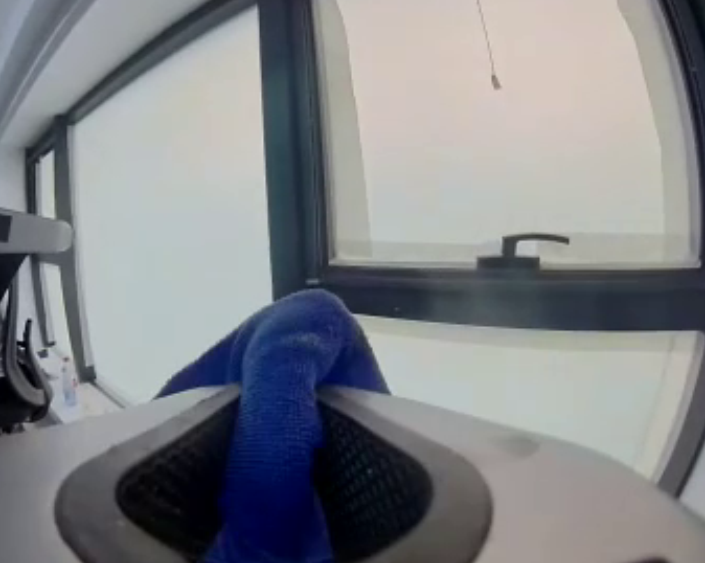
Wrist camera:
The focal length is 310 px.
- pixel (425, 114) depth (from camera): 0.630 metres
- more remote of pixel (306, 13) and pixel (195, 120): Pixel (195, 120)
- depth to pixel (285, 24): 0.593 metres
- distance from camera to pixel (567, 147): 0.544 metres
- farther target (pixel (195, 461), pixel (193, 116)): Pixel (193, 116)
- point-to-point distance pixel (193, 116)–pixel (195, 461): 1.103 metres
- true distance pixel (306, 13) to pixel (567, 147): 0.655 metres
